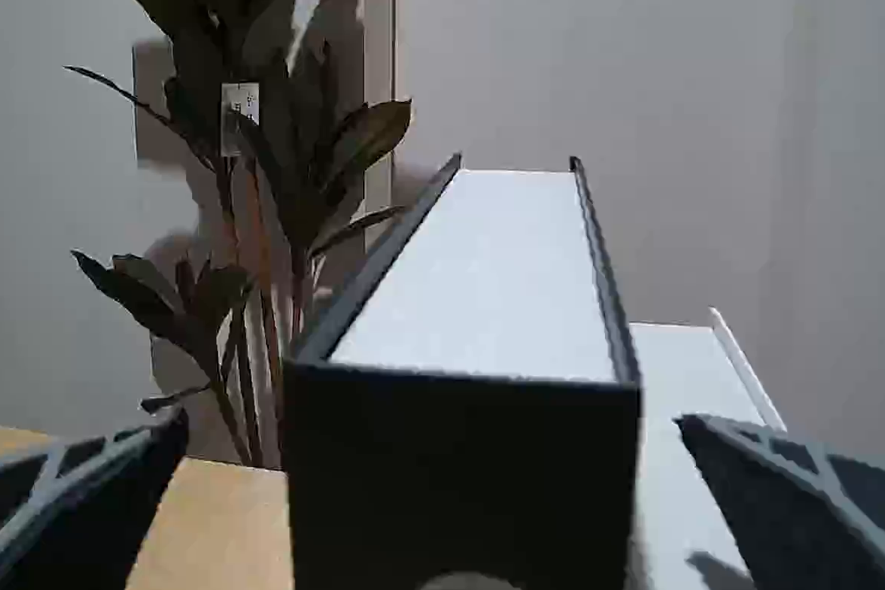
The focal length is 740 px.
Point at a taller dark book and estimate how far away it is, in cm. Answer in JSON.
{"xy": [461, 398], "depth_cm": 7.9}
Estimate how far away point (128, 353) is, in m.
1.83
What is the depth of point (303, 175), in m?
1.36
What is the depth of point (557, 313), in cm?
10.1
